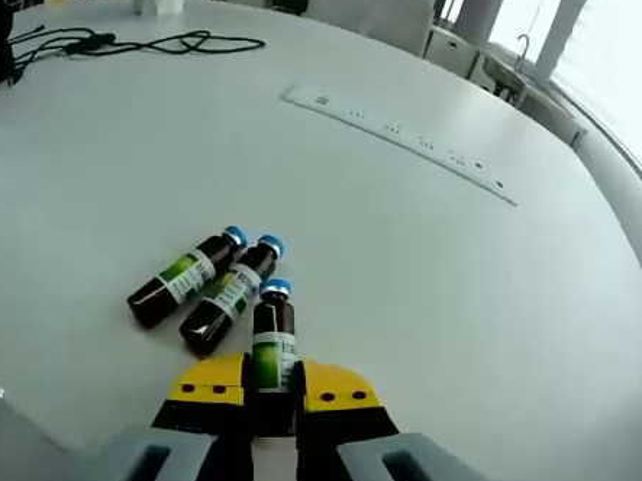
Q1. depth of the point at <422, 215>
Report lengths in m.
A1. 0.236 m, roughly.

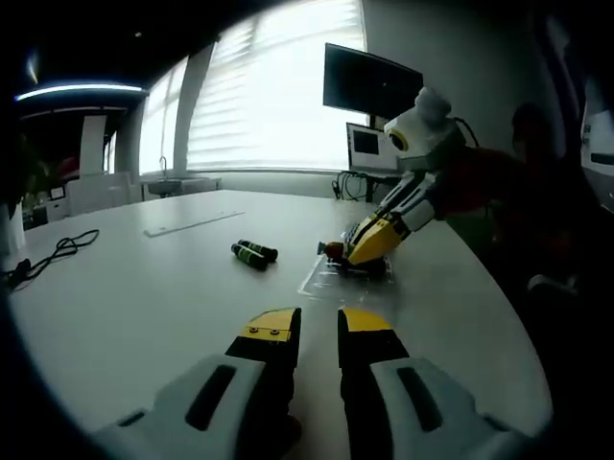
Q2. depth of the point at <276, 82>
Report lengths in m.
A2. 1.454 m, roughly.

